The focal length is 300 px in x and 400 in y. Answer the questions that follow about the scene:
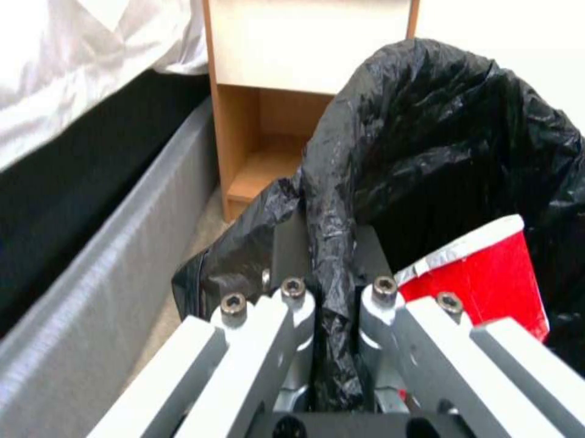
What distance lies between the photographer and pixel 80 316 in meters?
0.389

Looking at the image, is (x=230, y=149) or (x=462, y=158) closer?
(x=462, y=158)

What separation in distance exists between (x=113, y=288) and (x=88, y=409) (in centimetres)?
13.5

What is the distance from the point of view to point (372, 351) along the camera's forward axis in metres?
0.093

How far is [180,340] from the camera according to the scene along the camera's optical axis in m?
0.077

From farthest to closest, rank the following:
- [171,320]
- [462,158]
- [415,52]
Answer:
1. [171,320]
2. [462,158]
3. [415,52]

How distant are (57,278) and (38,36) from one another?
0.230 metres

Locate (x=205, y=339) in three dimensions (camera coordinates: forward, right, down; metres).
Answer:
(0.077, -0.022, 0.024)

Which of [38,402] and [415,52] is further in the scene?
[38,402]

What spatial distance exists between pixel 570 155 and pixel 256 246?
0.189 meters

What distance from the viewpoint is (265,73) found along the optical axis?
0.587 m

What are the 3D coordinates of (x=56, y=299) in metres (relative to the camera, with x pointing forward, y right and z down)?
(0.376, -0.299, 0.078)

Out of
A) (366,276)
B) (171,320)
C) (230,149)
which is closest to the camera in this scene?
(366,276)

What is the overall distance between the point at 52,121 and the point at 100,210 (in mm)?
163

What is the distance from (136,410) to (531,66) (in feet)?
3.270

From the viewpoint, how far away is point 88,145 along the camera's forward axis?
0.418 metres

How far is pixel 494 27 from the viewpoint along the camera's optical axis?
2.459ft

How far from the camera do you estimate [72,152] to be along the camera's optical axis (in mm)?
391

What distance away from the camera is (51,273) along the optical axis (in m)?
0.387

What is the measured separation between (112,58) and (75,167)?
122 mm

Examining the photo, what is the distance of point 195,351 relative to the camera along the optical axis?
7.5 centimetres

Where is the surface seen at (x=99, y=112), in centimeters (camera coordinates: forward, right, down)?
(42.7, -27.7, -11.5)

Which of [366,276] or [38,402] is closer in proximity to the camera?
[366,276]
